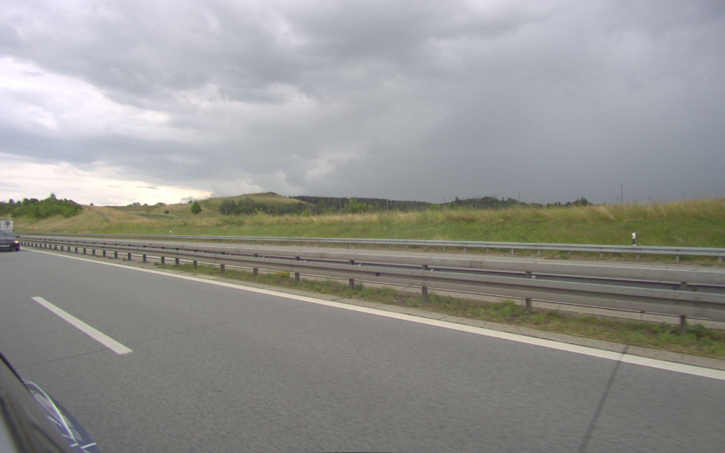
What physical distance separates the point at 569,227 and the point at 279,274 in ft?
55.1

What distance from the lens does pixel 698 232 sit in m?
16.8

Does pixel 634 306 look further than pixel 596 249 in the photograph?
No

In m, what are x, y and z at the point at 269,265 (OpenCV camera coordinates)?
(-2.47, 1.12, 10.63)

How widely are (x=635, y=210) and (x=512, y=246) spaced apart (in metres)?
6.46

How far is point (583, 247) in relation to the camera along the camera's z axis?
17.6 m

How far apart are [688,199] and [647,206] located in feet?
5.24

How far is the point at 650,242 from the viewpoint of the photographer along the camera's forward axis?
1739 centimetres

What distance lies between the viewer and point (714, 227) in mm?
16767

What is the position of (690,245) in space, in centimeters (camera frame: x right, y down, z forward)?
(1449, 84, 1637)

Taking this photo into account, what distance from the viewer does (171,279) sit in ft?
37.2

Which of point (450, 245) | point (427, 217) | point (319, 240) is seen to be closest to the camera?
point (450, 245)

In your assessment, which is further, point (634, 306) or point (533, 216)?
point (533, 216)

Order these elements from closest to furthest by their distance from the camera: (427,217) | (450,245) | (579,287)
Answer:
(579,287) < (450,245) < (427,217)

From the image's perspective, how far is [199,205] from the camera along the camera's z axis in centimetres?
6527

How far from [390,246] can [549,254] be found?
401 inches

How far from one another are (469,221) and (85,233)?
8422 cm

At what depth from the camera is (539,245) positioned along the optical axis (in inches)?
745

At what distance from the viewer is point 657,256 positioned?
16.4 m

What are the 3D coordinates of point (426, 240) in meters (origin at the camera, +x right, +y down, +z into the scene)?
(4.25, 0.93, 23.15)

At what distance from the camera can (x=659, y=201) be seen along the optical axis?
1920 centimetres

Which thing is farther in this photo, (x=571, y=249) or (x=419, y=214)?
(x=419, y=214)

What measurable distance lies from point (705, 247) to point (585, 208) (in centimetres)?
667
